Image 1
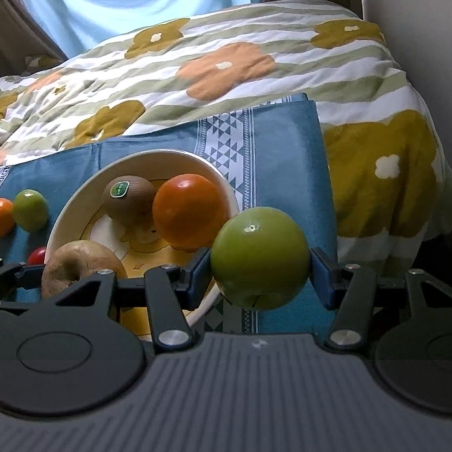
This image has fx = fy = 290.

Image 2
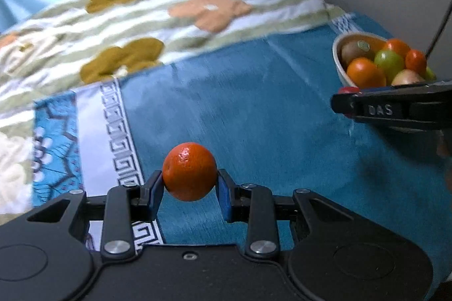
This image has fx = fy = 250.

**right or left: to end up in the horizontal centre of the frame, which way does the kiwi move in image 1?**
right

